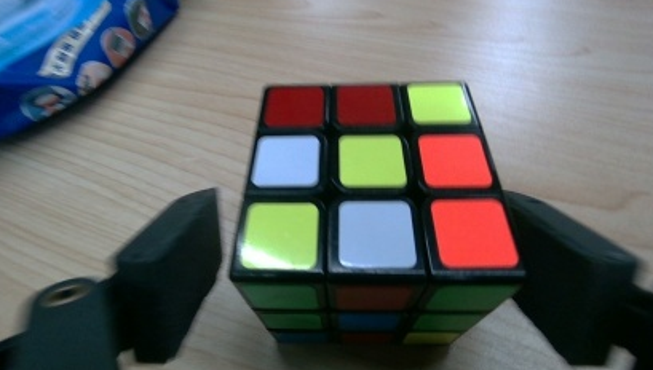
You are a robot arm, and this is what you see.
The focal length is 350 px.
1. More than 4 cm between the camera and the colour-scrambled puzzle cube at pixel (374, 193)?
Yes.
2. How much more depth does the blue snack packet at pixel (59, 50) have than the spot at pixel (323, 316) (centimetres)? Roughly is fine.
Approximately 10 cm.
3. I want to know how far the spot at pixel (607, 48) is from the camera. (in centimetres) Roughly is fine.
Approximately 19 cm.
4. Can you estimate how far the spot at pixel (104, 106) is from the colour-scrambled puzzle cube at pixel (374, 193) (centimetres)? Roughly is fine.
Approximately 18 cm.
5. Distance from camera to the spot at pixel (358, 342): does it exceed 5 cm?
Yes.
6. Tell me the distance from the viewpoint to the spot at pixel (490, 93). (in centimetres) Roughly is fine.
Approximately 17 cm.
7. Estimate the camera's range to the spot at pixel (104, 106). (in centimetres) Roughly is fine.
Approximately 18 cm.
8. Please report the distance between the lens and the spot at pixel (482, 35). (in centimetres) Roughly is fine.
Approximately 20 cm.
